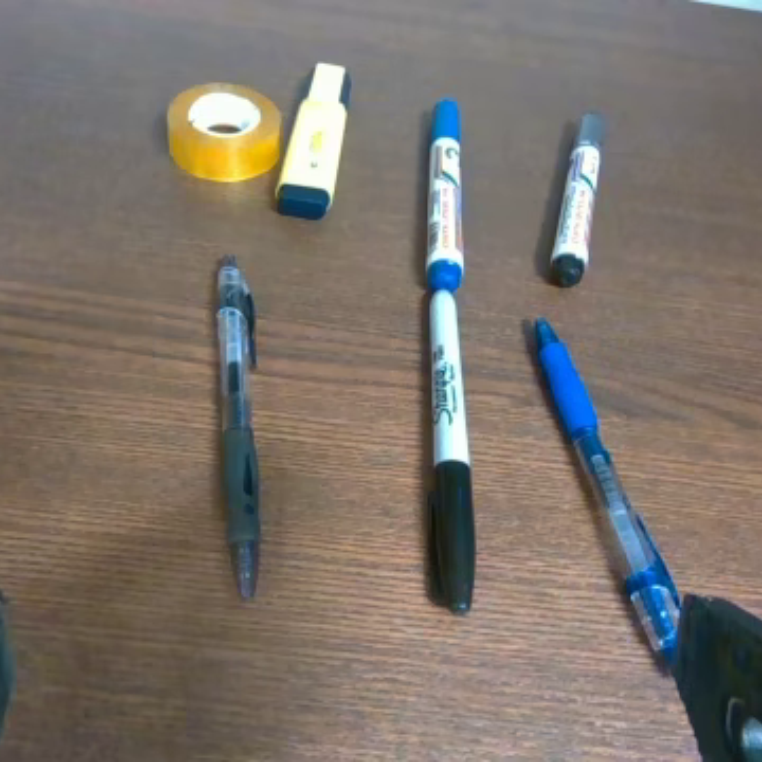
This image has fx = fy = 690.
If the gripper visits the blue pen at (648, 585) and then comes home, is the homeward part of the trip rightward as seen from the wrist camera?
no
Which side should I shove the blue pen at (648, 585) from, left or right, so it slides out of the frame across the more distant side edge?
right
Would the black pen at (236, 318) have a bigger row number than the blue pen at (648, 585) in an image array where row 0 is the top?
no
